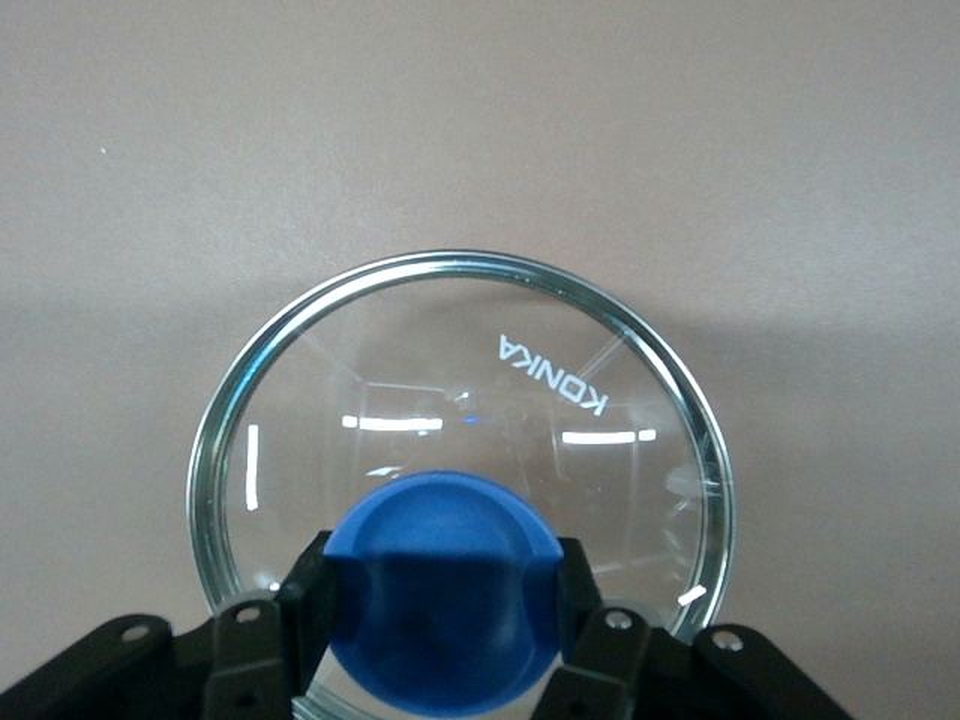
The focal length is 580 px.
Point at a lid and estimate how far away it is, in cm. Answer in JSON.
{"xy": [491, 366], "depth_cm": 25.9}
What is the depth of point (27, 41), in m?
0.256
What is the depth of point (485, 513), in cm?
13.7
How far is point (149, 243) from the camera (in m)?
0.266
